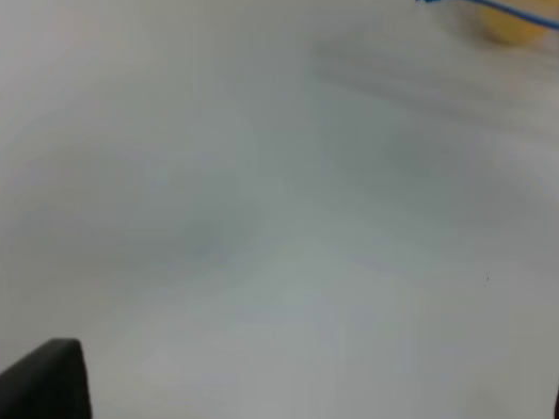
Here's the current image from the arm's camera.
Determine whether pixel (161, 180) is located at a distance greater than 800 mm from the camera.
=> No.
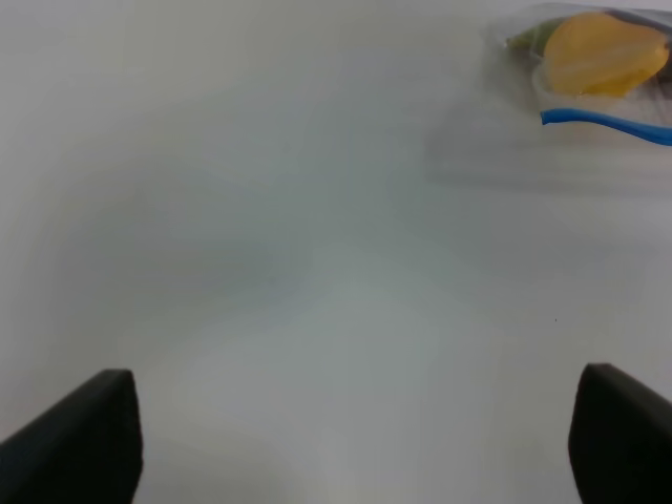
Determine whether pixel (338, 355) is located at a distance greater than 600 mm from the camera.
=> No.
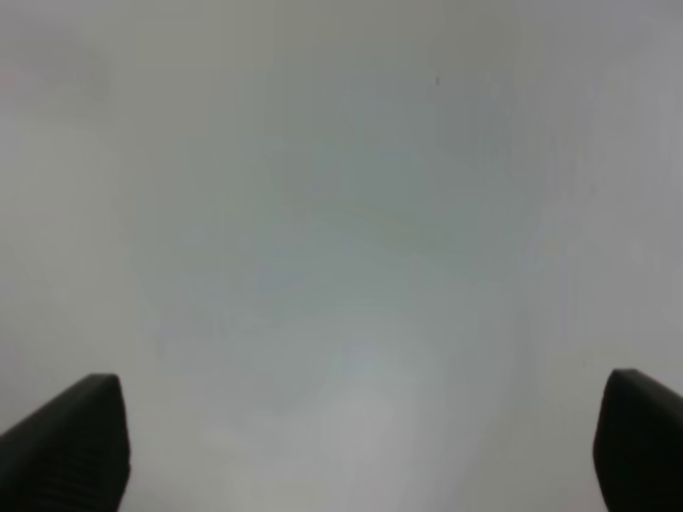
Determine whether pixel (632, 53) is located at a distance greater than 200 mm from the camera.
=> No.
